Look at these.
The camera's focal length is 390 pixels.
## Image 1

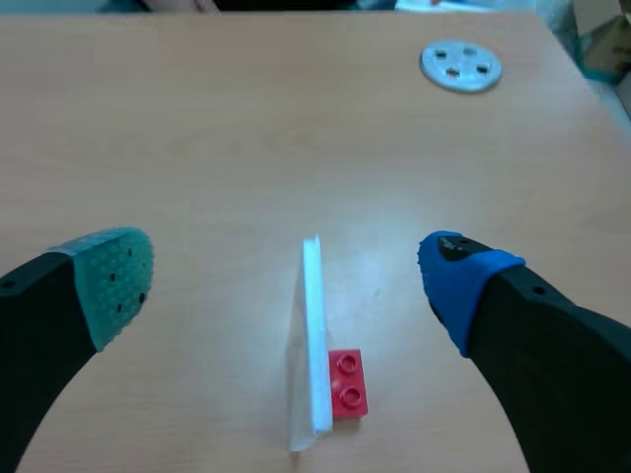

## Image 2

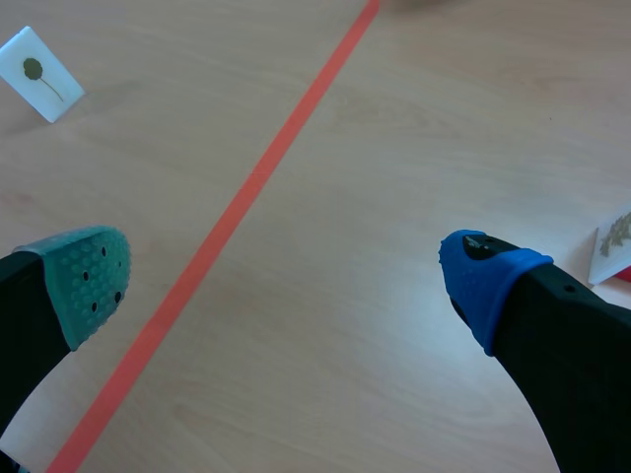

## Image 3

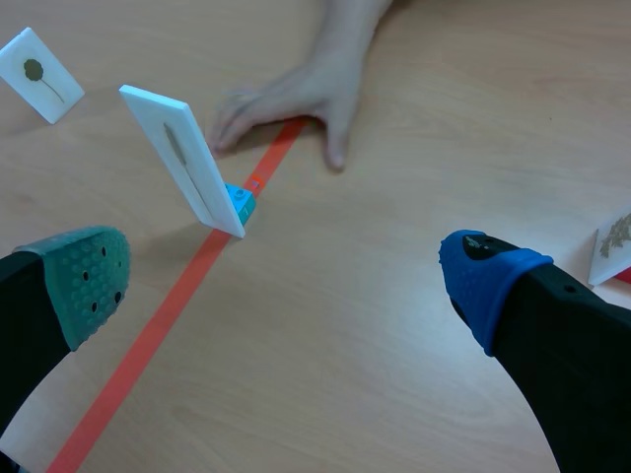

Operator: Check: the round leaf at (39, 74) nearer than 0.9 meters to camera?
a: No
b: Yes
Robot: b
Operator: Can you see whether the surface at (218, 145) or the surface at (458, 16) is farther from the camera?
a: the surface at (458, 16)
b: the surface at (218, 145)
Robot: a
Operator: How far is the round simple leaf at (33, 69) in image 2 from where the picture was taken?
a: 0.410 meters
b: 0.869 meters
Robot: a
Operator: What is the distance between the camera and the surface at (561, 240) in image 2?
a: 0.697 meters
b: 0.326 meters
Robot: b
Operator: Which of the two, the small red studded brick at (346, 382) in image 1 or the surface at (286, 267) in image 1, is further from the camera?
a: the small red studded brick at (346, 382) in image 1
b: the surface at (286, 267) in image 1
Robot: b
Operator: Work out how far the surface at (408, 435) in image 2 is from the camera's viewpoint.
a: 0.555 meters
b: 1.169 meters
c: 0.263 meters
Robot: c
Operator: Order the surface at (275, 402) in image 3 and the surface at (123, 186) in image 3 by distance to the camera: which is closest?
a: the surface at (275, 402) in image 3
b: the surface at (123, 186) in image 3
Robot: a
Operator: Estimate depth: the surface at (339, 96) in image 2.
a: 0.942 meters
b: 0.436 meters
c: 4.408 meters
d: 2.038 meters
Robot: b
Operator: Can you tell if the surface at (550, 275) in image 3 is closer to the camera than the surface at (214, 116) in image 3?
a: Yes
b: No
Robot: a
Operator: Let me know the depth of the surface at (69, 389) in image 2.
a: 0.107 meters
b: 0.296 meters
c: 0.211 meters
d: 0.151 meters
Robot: b
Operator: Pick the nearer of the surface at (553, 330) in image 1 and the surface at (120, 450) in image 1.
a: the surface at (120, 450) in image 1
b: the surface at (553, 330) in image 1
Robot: b
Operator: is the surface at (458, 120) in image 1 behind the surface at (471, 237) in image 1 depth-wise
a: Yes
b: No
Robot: a
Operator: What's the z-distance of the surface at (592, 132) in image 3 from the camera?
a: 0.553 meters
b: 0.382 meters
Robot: b
